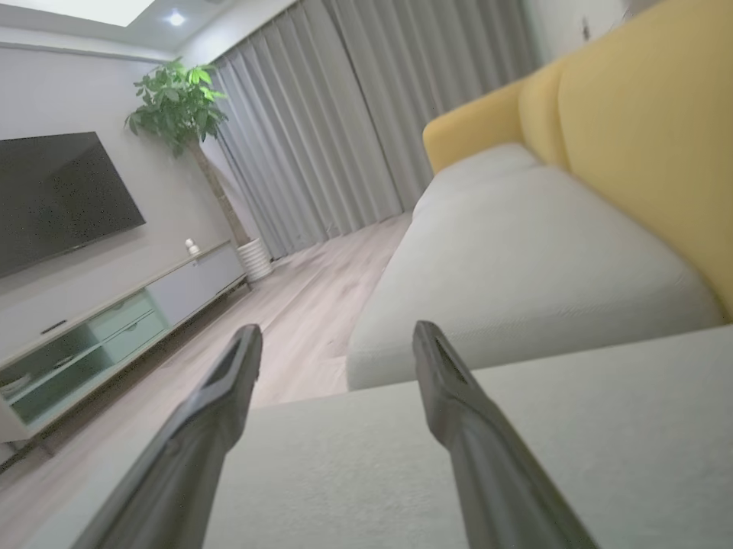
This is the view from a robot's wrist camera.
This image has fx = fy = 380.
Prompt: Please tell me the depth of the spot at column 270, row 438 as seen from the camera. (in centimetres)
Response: Roughly 45.0 cm from the viewpoint.

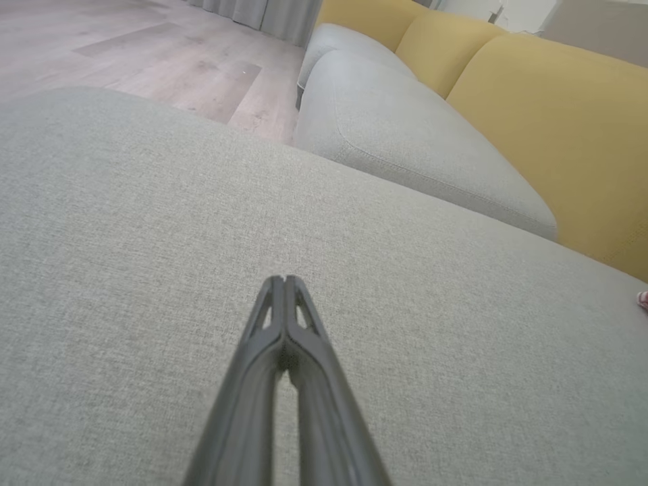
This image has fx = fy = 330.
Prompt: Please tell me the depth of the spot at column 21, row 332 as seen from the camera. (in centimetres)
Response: Roughly 13.2 cm from the viewpoint.

